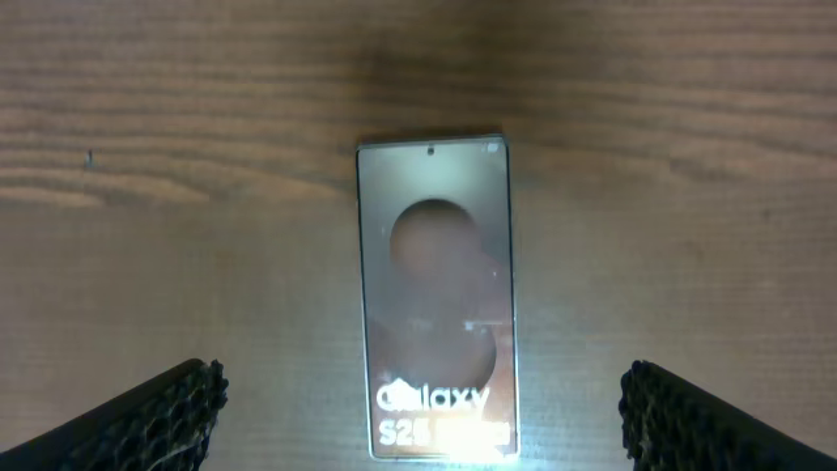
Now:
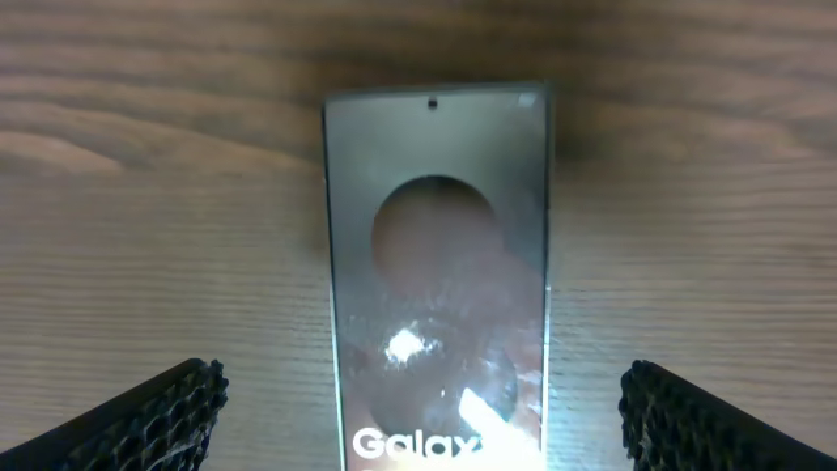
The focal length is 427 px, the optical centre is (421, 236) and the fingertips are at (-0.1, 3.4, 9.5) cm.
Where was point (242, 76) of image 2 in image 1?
[299, 134]
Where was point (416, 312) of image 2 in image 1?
[422, 296]
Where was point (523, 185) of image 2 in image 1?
[494, 205]
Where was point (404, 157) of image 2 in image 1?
[412, 187]
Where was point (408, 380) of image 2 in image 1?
[417, 346]
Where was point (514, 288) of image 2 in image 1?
[491, 279]
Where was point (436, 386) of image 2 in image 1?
[437, 352]
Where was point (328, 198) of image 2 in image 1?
[362, 216]
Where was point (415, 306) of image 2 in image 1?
[421, 293]
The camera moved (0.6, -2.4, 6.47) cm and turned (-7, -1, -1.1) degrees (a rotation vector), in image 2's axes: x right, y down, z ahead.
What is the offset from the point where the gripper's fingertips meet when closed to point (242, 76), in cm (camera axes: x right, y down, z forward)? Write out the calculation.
Same point in image 1: (299, 134)
Lens distortion: small
With the camera's turn undone = (299, 134) rotated by (7, 1, 1.1) degrees = (305, 75)
Shift in x = 305 − 242 = 63 px
Pixels from centre = 305 − 421 = -116 px
Depth = (focal length × move right − pixels from centre × move ahead) / shift = (427 × 0.6 − (-116) × 6.47) / 63 = (256.2 − (-750.52)) / 63 = 1006.72 / 63 = 16.0 cm
Right of the camera = (x − centre x) × depth / focal length = (242 − 421) × 16.0 / 427 = -6.7 cm
Down from the camera = (y − centre y) × depth / focal length = (76 − 236) × 16.0 / 427 = -6.0 cm
From the fingertips = (right, down, depth) − fingertips = (-6.7, -6.0, 16.0) − (-0.1, 3.4, 9.5) = (-6.6, -9.4, 6.5) cm
Between the fingers? no
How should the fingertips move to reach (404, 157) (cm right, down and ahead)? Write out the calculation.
Same point in image 1: (412, 187)
Lens distortion: small
With the camera's turn undone = (412, 187) rotated by (7, 1, 1.1) degrees = (421, 133)
Shift in y = 133 − 157 = -24 px
Pixels from centre = 133 − 236 = -103 px
Depth = (focal length × move down − pixels from centre × move ahead) / shift = (427 × (-2.4) − (-103) × 6.47) / (-24) = (-1024.8 − (-666.41)) / (-24) = -358.39 / (-24) = 14.9 cm
Right of the camera = (x − centre x) × depth / focal length = (404 − 421) × 14.9 / 427 = -0.6 cm
Down from the camera = (y − centre y) × depth / focal length = (157 − 236) × 14.9 / 427 = -2.8 cm
From the fingertips = (right, down, depth) − fingertips = (-0.6, -2.8, 14.9) − (-0.1, 3.4, 9.5) = (-0.5, -6.2, 5.4) cm
Between the fingers? no
